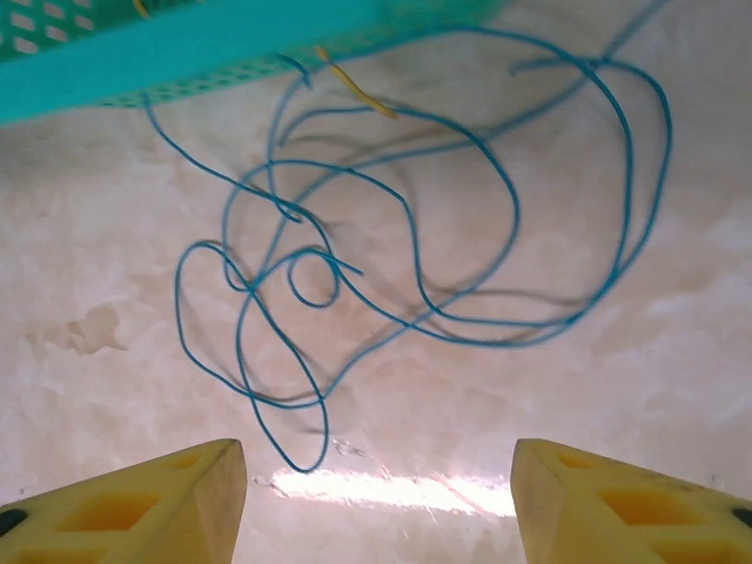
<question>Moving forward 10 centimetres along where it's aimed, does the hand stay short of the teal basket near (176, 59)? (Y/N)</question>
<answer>N</answer>
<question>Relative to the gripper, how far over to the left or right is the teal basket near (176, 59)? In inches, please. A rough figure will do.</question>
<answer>2 left</answer>
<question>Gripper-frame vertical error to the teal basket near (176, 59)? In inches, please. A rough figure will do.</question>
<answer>3 up</answer>
